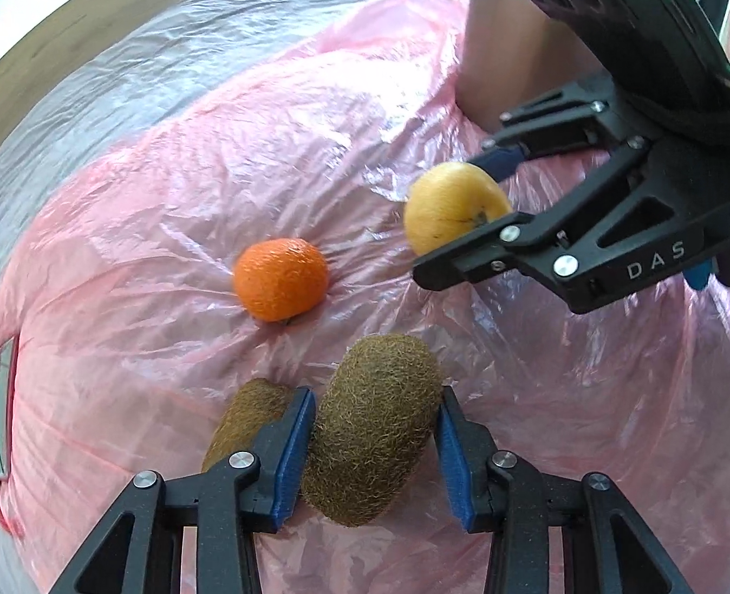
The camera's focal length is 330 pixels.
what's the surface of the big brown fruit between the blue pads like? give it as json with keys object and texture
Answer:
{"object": "brown fruit", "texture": "fuzzy"}
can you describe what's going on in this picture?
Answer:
two black robot grippers are working over a surface covered in crinkled plastic, with some fruit on it. one gripper has its blue-padded jaws around a fuzzy brown fruit, and the other, coming in from the right, is at a yellow fruit. a small orange fruit and another brown one are nearby.
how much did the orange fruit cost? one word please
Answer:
unknown
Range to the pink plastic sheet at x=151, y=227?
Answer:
roughly 191 millimetres
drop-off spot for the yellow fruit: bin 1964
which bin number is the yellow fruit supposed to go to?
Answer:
the yellow fruit should go to bin 1964.
